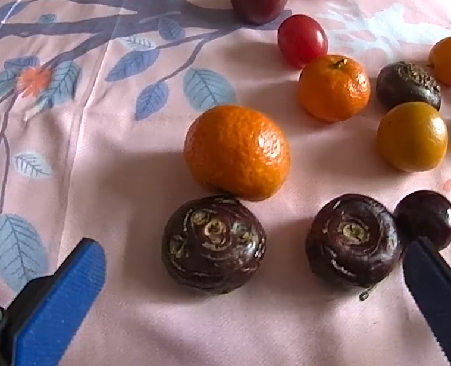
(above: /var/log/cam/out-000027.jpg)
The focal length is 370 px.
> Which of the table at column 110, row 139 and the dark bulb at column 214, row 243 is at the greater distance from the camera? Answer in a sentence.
As for the table at column 110, row 139 and the dark bulb at column 214, row 243, the farther away is the table.
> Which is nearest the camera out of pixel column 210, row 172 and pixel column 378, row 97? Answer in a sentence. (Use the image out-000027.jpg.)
Looking at pixel column 210, row 172 and pixel column 378, row 97, what sits nearer the lens is pixel column 210, row 172.
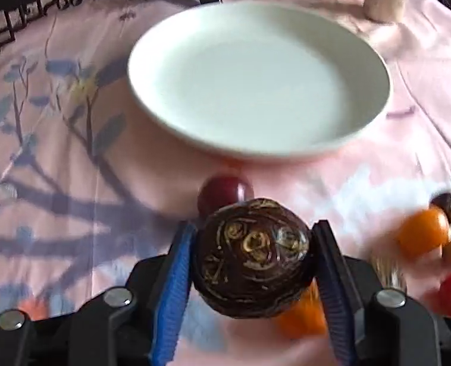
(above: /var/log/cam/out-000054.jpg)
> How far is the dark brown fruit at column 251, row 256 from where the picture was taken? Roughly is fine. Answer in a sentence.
The distance between the lens and the dark brown fruit at column 251, row 256 is 4 inches.
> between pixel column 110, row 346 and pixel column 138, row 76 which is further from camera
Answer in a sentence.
Between pixel column 110, row 346 and pixel column 138, row 76, the greater distance from the camera belongs to pixel column 138, row 76.
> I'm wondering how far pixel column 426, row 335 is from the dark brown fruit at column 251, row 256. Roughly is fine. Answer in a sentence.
The distance separating the dark brown fruit at column 251, row 256 and pixel column 426, row 335 is roughly 2 inches.
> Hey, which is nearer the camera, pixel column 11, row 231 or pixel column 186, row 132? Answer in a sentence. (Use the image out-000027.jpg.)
Of pixel column 11, row 231 and pixel column 186, row 132, nearest the camera position is pixel column 11, row 231.
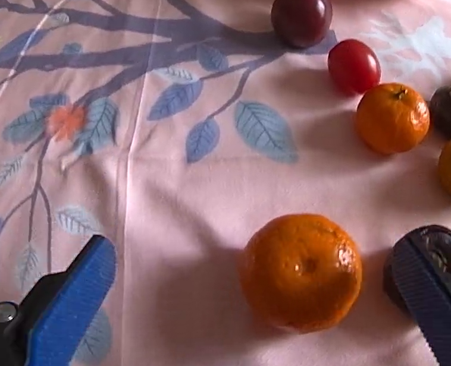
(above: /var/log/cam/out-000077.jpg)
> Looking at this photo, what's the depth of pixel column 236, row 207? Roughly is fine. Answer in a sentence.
The depth at pixel column 236, row 207 is 7 inches.
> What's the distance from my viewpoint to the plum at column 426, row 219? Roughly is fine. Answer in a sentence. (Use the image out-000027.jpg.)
From where the picture was taken, the plum at column 426, row 219 is about 6 inches away.
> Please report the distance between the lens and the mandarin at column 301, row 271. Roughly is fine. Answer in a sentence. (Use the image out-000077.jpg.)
In camera coordinates, the mandarin at column 301, row 271 has a depth of 5 inches.
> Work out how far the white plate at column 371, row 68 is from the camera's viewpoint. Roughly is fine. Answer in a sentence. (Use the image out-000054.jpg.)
Relative to the camera, the white plate at column 371, row 68 sits at a depth of 14 inches.
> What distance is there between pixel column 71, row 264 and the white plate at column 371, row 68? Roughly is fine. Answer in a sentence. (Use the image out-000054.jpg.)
The distance from pixel column 71, row 264 to the white plate at column 371, row 68 is 13 inches.
